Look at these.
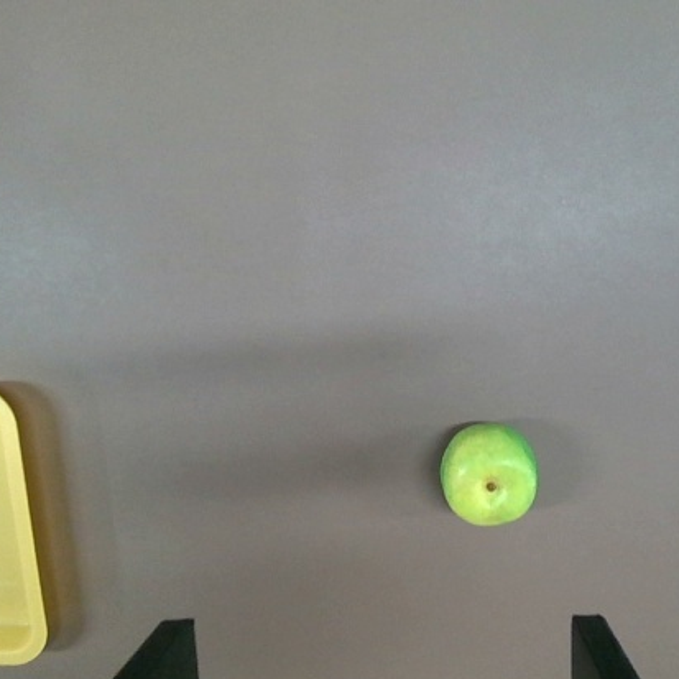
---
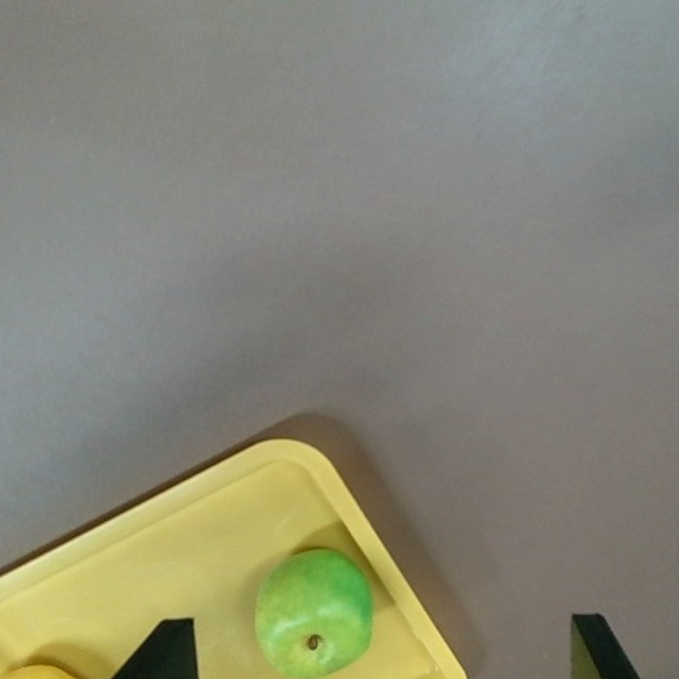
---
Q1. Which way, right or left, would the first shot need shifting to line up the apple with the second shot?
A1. left

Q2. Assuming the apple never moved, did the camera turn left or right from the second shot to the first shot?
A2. left

